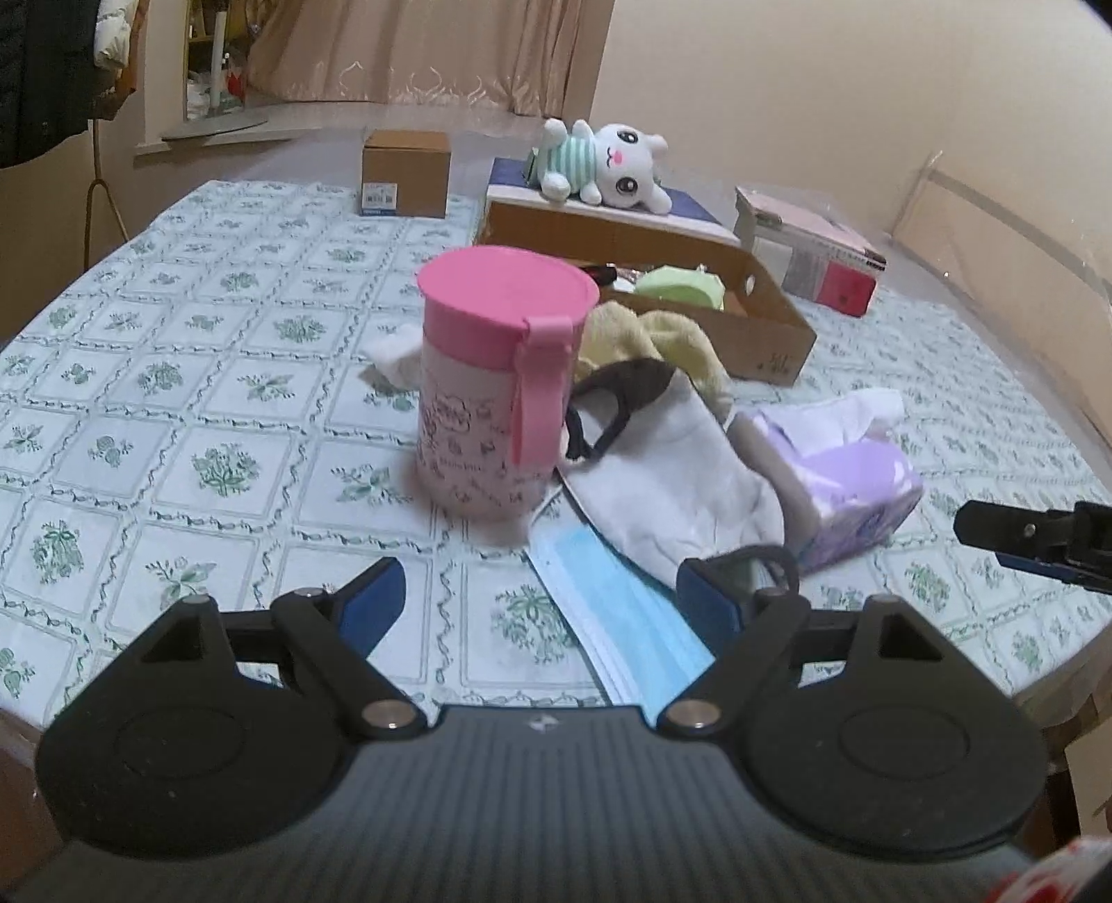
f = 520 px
- For my depth test, please say which of the pink lidded cup and the plush rabbit is the farther object.
= plush rabbit
- For my depth test, please say which of the small carton and the blue surgical mask is the farther object.
= small carton
- For my depth test, please say which of the purple tissue pack and the yellow cloth is the farther object.
= yellow cloth
- For this image, determine the depth of the open cardboard box. Measure in m. Number only.
= 0.443
- Check the length of the pink lidded cup. Measure in m. Number only.
= 0.156
